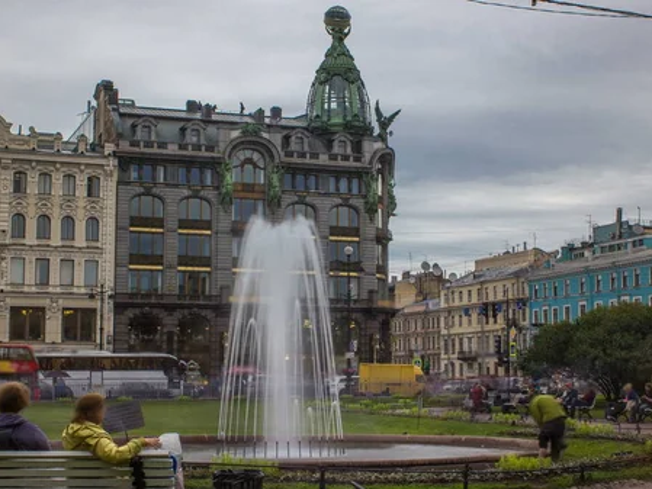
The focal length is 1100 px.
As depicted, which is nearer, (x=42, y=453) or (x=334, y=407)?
(x=42, y=453)

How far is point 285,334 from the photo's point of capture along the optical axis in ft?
115

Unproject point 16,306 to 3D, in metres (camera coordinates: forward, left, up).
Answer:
(77.03, 21.62, -4.36)

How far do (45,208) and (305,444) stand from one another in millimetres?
56414

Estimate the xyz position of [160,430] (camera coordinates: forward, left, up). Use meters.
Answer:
(31.55, 4.74, -5.33)

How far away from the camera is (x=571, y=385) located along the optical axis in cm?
3418

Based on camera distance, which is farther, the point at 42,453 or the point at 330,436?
the point at 330,436

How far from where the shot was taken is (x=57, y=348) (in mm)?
76439

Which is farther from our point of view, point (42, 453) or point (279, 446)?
point (279, 446)

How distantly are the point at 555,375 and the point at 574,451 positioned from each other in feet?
98.8

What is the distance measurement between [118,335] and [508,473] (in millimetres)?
63719

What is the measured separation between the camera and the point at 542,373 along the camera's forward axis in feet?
184

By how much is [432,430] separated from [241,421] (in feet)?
25.7

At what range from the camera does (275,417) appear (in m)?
30.4

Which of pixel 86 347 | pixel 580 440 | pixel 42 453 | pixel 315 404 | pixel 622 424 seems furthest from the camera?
pixel 86 347

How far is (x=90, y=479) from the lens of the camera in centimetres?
945

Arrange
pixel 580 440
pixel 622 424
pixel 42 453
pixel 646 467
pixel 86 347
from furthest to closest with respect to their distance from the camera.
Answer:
pixel 86 347, pixel 622 424, pixel 580 440, pixel 646 467, pixel 42 453

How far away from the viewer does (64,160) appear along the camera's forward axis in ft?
258

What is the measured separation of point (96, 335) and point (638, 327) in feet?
136

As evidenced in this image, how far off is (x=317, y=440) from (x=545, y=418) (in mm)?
9553

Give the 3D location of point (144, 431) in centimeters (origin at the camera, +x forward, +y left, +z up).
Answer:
(3072, 507, -523)

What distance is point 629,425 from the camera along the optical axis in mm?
31836

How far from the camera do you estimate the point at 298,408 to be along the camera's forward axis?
30290mm
